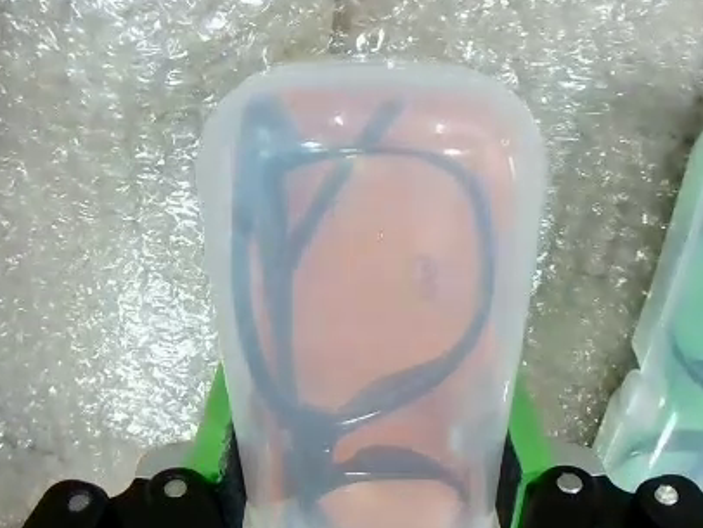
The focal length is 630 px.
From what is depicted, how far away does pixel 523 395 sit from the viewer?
0.433 feet

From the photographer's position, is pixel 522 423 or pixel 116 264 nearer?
pixel 522 423

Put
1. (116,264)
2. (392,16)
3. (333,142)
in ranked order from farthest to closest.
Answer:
(116,264), (392,16), (333,142)

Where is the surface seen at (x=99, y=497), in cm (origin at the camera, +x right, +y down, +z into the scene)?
(-4.4, 4.0, 9.7)

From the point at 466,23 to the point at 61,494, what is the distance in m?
0.125

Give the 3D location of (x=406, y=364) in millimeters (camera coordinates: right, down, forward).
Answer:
(10, 19, 115)

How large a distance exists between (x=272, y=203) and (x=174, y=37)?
5.6 cm

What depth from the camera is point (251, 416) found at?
121mm

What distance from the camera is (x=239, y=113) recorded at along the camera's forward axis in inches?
4.07

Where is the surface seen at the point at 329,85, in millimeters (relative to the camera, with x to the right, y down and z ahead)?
(-4, -30, 102)

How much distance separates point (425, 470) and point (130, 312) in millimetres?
94

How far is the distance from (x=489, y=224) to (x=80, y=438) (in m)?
0.158

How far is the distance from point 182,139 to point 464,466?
0.323 feet

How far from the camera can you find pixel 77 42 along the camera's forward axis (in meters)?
0.136

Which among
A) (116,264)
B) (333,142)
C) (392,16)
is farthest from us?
(116,264)

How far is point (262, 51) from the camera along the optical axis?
13.5 cm

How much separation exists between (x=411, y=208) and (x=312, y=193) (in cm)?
1.7

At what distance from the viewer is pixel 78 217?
0.515ft

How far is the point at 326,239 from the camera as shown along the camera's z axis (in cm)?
11.0

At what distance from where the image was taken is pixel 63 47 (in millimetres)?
136

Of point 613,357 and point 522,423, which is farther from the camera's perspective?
point 613,357

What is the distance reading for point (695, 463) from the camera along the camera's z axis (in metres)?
0.150

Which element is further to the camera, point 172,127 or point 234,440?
point 172,127
